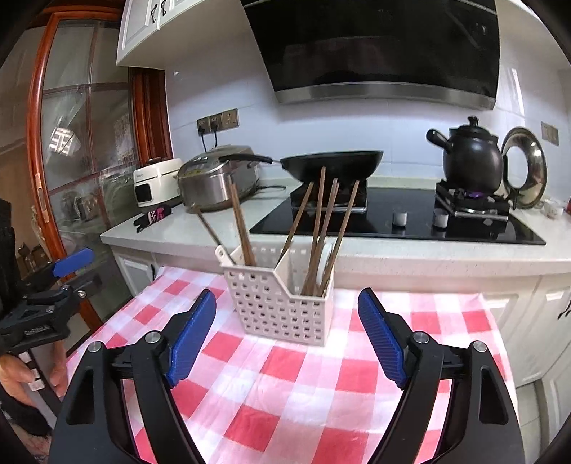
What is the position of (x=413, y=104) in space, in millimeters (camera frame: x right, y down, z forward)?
(512, -514, 674)

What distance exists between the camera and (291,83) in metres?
0.693

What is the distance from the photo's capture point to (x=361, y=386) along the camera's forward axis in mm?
233

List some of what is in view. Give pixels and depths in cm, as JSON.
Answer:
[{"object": "white basket", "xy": [281, 307], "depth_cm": 29.6}]

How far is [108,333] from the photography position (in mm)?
341

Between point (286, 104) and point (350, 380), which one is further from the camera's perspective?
point (286, 104)

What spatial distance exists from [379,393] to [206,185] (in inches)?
28.23

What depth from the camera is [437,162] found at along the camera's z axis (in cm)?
73.3

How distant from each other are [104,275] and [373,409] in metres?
0.318

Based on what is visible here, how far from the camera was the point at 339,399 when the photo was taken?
221mm

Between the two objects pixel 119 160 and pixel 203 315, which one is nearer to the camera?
pixel 203 315

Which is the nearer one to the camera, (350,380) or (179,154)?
(350,380)

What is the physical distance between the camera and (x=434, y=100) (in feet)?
1.955

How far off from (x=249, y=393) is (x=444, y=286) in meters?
0.400

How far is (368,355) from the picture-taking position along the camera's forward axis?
0.280 meters

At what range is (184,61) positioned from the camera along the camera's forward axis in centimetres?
88.3

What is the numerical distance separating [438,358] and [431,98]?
0.906 meters

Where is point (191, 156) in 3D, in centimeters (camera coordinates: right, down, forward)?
(-52.7, -42.4, 111.6)
